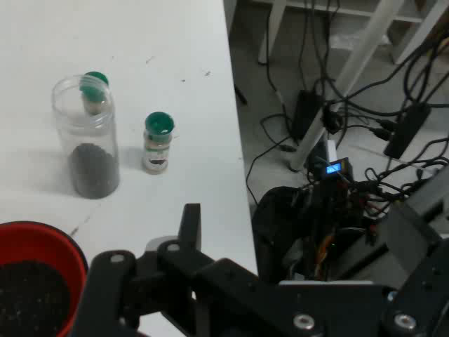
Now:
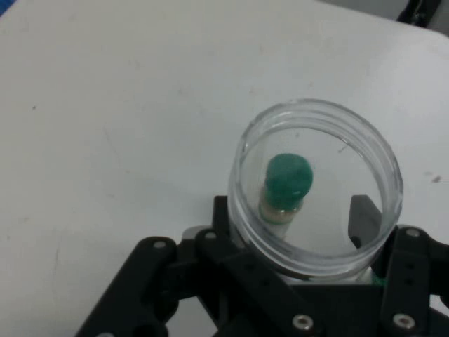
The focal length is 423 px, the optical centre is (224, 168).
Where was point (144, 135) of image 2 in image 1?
[5, 79]
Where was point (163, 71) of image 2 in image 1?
[8, 31]
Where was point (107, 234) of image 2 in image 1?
out of view
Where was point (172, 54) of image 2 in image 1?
[12, 17]
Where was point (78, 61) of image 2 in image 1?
out of view
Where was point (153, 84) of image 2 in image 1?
[2, 42]
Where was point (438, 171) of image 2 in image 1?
[208, 68]
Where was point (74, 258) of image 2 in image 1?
out of view
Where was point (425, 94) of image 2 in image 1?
[200, 19]
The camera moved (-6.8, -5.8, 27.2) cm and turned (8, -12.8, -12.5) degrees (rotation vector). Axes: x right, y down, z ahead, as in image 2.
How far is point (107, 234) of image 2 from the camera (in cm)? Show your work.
In image 1: out of view, so can't triangulate
Depth by eye ≈ 37.9 cm
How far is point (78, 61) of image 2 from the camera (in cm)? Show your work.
In image 1: out of view, so can't triangulate
Depth by eye ≈ 49.9 cm
